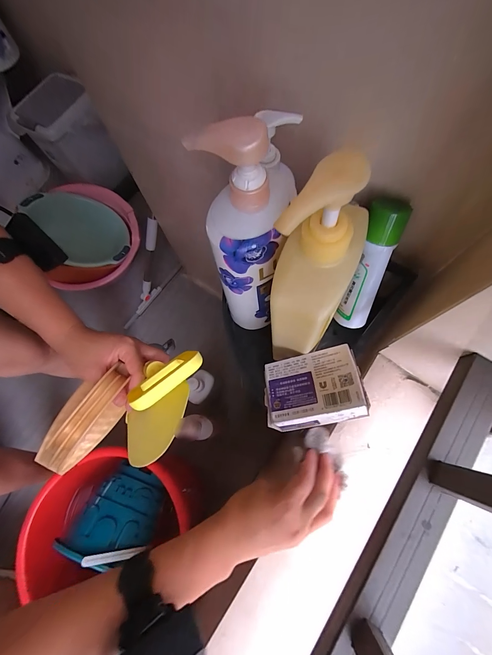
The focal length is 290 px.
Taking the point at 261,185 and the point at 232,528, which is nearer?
the point at 261,185

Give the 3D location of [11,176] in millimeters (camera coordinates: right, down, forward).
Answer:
(-1123, -721, 1365)

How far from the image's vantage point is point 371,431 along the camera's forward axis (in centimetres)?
36.1

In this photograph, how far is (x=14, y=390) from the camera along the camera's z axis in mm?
1071

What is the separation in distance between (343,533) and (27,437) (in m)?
1.186

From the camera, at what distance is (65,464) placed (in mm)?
323

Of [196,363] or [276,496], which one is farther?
[276,496]

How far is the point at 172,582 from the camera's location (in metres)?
0.260

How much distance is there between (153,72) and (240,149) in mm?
383

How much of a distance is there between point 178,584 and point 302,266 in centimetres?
30.1

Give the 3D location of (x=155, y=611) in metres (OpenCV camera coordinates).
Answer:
(-0.071, 0.223, 0.223)

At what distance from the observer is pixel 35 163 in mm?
1342

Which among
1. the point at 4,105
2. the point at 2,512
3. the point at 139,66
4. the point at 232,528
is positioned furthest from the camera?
the point at 4,105

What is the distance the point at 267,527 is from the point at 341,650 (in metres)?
0.099

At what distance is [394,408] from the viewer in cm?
36.8

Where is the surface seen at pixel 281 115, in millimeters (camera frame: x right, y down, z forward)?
(32, -191, 258)

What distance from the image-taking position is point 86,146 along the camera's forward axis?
3.407ft

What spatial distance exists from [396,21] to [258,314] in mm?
285

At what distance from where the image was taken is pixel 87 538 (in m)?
0.522

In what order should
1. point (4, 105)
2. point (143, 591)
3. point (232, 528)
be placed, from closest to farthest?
point (143, 591), point (232, 528), point (4, 105)

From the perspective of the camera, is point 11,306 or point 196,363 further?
point 11,306

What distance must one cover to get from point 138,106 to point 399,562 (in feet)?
2.463

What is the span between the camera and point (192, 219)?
843 millimetres
